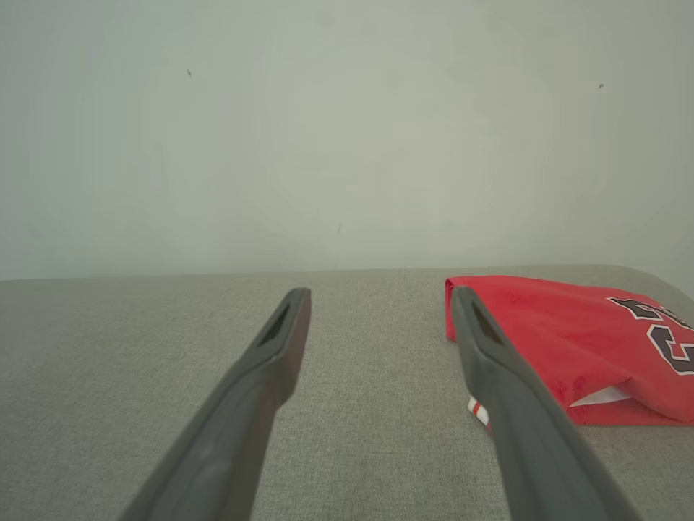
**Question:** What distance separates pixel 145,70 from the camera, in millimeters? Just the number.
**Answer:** 515

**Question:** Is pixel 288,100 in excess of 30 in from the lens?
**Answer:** no

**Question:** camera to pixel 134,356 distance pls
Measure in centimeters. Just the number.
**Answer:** 33

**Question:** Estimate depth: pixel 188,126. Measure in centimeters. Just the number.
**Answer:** 54

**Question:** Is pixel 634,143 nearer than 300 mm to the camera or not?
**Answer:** no

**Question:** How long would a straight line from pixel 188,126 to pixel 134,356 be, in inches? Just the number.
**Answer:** 14

